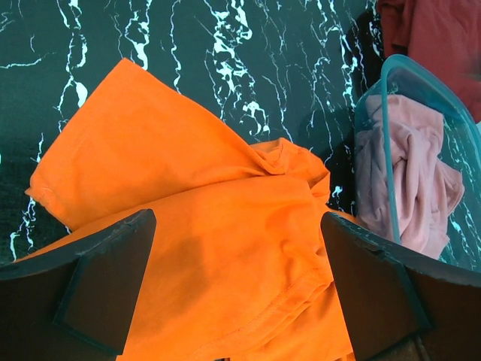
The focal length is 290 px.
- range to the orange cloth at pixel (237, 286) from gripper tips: 11.0 cm
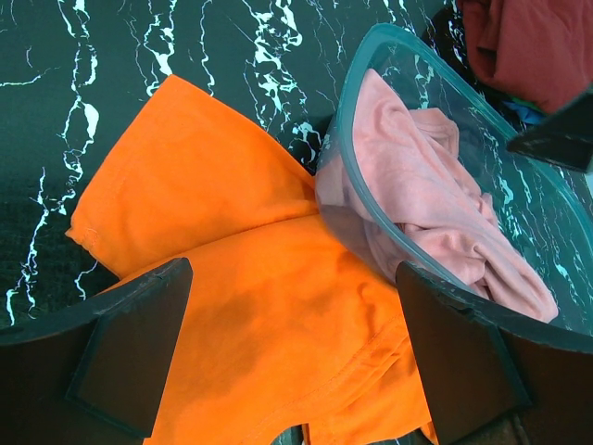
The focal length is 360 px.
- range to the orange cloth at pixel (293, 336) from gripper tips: 11.0 cm
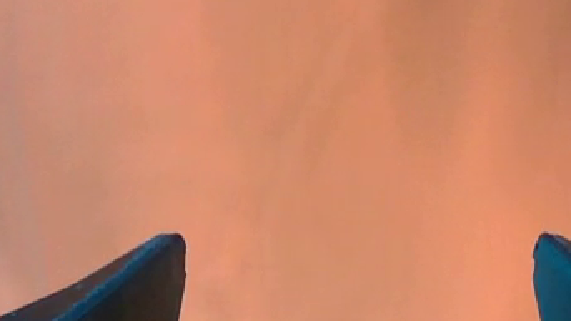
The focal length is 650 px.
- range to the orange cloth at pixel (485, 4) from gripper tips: 12.6 cm
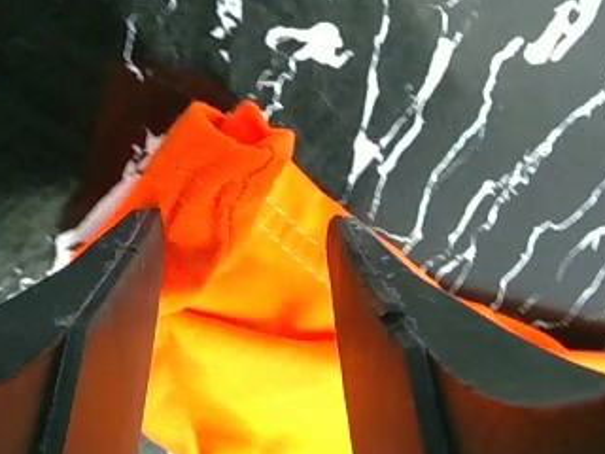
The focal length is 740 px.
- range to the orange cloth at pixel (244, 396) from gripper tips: 5.1 cm
